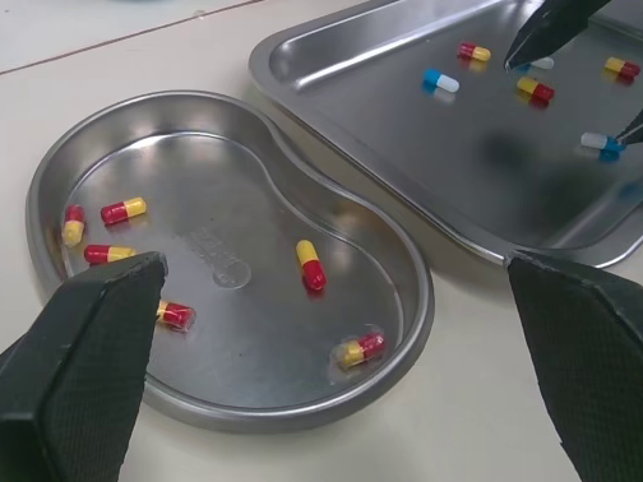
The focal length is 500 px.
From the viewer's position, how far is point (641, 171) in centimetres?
25.8

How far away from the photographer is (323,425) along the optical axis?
0.516 ft

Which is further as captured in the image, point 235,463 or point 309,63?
point 309,63

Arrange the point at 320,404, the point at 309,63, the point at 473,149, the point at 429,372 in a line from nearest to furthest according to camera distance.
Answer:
1. the point at 320,404
2. the point at 429,372
3. the point at 473,149
4. the point at 309,63

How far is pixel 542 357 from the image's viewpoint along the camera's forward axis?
0.09 meters

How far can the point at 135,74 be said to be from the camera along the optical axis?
286 millimetres

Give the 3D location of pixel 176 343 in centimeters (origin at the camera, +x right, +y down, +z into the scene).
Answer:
(-5.1, 3.6, 17.6)

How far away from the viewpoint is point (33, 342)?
0.06m

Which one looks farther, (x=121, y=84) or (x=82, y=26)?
(x=82, y=26)

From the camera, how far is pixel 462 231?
192mm

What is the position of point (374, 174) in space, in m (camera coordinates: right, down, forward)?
(0.022, -0.028, 0.212)

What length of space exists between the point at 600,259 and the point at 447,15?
0.24 m

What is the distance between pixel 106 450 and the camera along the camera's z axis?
2.85 inches

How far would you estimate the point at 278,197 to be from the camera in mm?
225

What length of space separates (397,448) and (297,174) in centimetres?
11.3

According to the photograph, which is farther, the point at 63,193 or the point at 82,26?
the point at 82,26

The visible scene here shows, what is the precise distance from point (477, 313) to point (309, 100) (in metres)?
0.15

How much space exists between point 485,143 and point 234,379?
181 mm

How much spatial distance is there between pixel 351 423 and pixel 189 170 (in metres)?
0.14

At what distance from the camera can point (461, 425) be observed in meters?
0.16

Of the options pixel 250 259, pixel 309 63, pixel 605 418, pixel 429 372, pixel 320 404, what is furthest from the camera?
pixel 309 63

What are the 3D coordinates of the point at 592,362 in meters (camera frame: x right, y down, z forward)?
(0.040, 0.018, 0.076)
